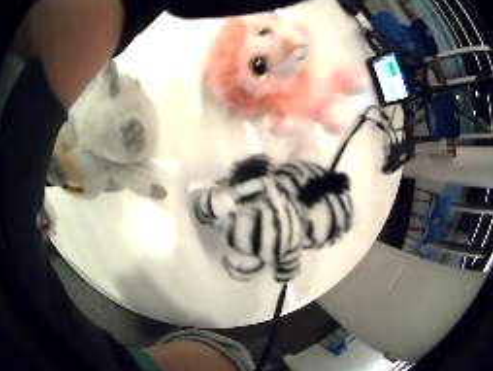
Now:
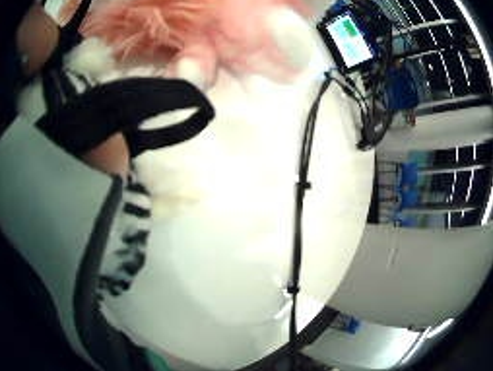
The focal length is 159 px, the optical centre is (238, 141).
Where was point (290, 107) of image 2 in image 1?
[332, 138]
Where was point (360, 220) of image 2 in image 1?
[371, 233]
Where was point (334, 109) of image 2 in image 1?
[367, 140]
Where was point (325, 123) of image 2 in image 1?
[356, 150]
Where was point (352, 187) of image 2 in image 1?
[369, 203]
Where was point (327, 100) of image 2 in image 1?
[362, 131]
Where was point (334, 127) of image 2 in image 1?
[364, 154]
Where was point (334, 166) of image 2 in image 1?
[357, 183]
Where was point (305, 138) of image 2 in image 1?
[338, 161]
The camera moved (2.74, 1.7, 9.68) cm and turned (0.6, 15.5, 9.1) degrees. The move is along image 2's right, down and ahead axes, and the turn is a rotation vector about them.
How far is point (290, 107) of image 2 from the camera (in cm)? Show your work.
Match in image 1: (332, 138)
Lens distortion: too large to triangulate
Estimated depth ≈ 17.6 cm
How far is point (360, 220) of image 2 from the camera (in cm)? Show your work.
Match in image 1: (371, 233)
Lens distortion: too large to triangulate
Estimated depth ≈ 24.7 cm
